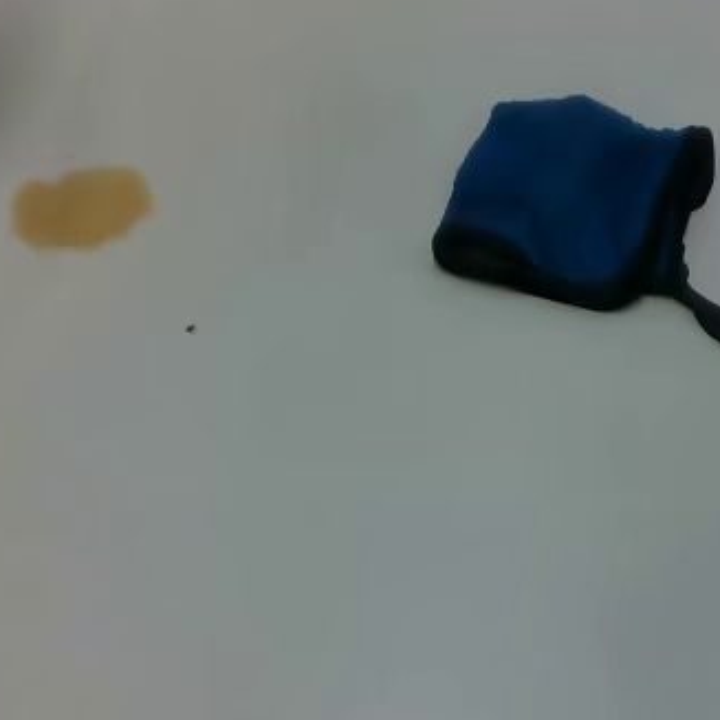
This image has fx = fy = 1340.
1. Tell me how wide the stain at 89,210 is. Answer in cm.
About 6.4 centimeters, judging by the image.
